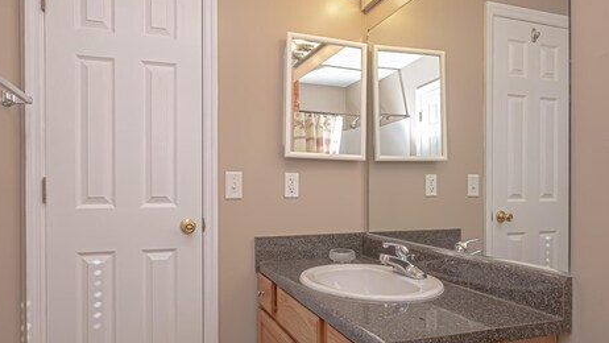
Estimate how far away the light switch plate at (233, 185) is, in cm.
170.7
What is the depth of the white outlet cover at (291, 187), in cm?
178.2
